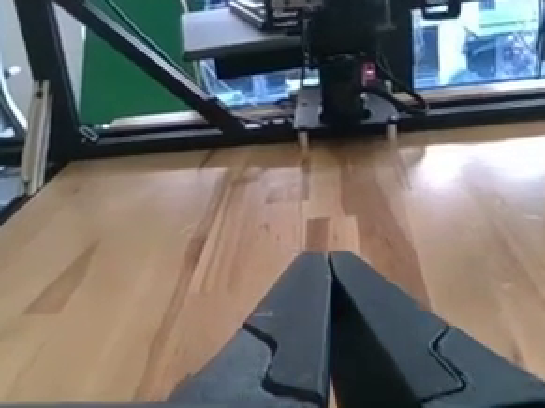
the spot at pixel (102, 367) distance to camera = 39.1 cm
the spot at pixel (223, 57) depth from viewpoint = 107.1 cm
the spot at pixel (324, 191) depth = 60.3 cm
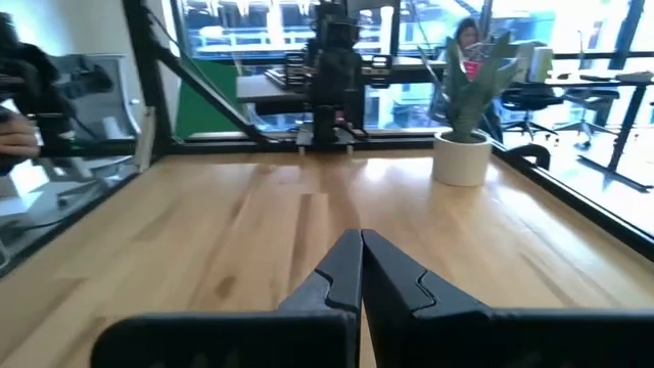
the spot at pixel (105, 200) distance to camera = 53.1 cm
the spot at pixel (258, 346) depth from viewpoint = 3.5 cm
the spot at pixel (345, 56) depth = 52.8 cm
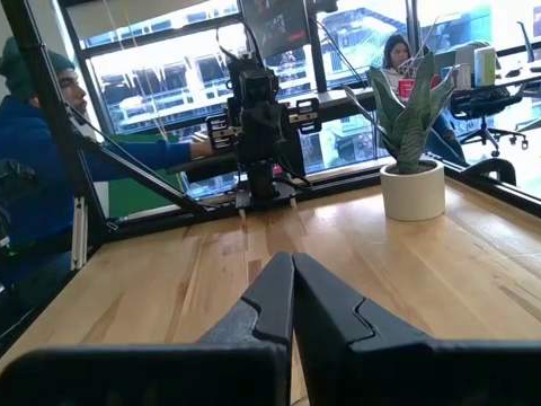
the spot at pixel (174, 51) distance to camera = 315.2 cm
the spot at pixel (38, 28) depth from viewpoint = 68.1 cm
the spot at pixel (223, 289) depth = 49.2 cm
